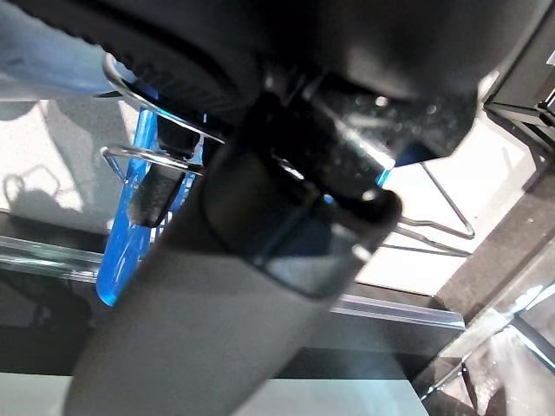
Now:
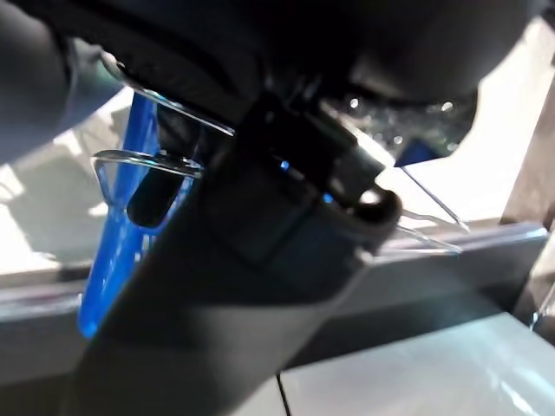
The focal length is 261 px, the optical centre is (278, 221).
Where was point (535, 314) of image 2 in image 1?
[431, 387]
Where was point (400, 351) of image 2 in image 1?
[306, 389]
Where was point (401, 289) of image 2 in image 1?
[327, 337]
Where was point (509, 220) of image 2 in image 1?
[438, 303]
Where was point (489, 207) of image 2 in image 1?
[427, 285]
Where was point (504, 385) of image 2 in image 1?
out of view
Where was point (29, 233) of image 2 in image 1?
out of view
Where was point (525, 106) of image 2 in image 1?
[488, 214]
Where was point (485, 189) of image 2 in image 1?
[429, 269]
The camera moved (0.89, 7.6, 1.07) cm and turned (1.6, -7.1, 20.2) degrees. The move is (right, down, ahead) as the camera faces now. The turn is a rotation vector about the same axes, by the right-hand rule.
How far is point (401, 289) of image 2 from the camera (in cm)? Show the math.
Match in image 1: (327, 337)
Lens distortion: small
Without the rotation = (327, 337) rotated by (-1.6, 7.1, -20.2) degrees = (403, 319)
Parallax in y = 319 - 289 = 30 px
Pixels from centre = 319 - 221 = 98 px
Depth = (focal length * move down - pixels from centre * move ahead) / parallax = (261 * 7.6 - 98 * 1.07) / 30 = (1983.6 - 104.86) / 30 = 1878.74 / 30 = 62.6 cm
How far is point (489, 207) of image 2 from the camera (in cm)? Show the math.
Match in image 1: (427, 285)
Lens distortion: small
Without the rotation = (427, 285) rotated by (-1.6, 7.1, -20.2) degrees = (490, 232)
Parallax in y = 232 - 207 = 25 px
Pixels from centre = 232 - 221 = 11 px
Depth = (focal length * move down - pixels from centre * move ahead) / parallax = (261 * 7.6 - 11 * 1.07) / 25 = (1983.6 - 11.77) / 25 = 1971.83 / 25 = 78.9 cm
